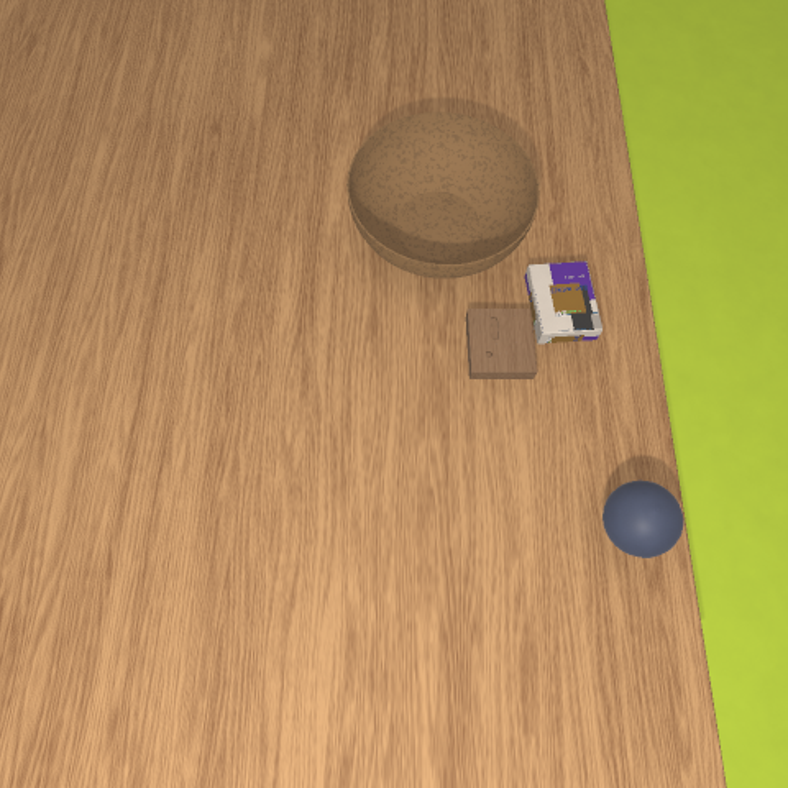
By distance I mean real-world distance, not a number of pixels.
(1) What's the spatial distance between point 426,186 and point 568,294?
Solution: 197 mm.
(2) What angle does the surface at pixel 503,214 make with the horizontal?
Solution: 36°.
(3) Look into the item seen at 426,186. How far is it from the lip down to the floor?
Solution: 62 mm.
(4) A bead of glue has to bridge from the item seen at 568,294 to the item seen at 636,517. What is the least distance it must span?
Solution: 152 mm.
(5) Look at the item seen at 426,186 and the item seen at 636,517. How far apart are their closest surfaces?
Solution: 230 mm.
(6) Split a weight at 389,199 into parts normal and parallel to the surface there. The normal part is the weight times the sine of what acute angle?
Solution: 59°.
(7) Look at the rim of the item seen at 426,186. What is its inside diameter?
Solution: 182 mm.
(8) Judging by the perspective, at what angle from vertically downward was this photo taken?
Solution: 23°.
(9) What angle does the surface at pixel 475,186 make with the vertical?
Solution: 58°.
